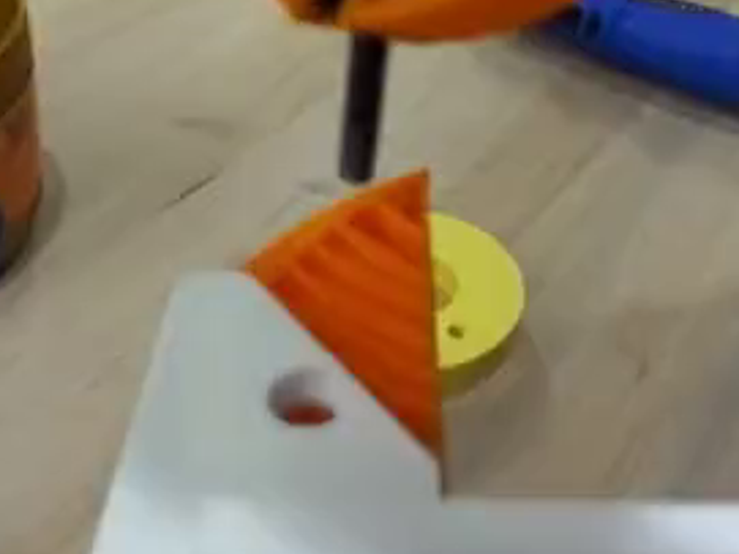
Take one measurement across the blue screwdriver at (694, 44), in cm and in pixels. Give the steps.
Physical span ≈ 4.4 cm
Endpoints: (680, 88), (707, 8)
Span in pixels = √((707 - 680)² + (88 - 8)²) = 84 px
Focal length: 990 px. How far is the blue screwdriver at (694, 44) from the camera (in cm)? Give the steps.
Depth = focal length × physical span / span in pixels = 990 × 4.4 / 84 = 51.9 cm
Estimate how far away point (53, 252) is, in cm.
41.7
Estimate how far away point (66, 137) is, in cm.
48.5
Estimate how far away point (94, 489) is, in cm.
32.8
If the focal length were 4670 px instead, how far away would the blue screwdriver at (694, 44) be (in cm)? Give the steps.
Depth = focal length × physical span / span in pixels = 4670 × 4.4 / 84 = 244.6 cm
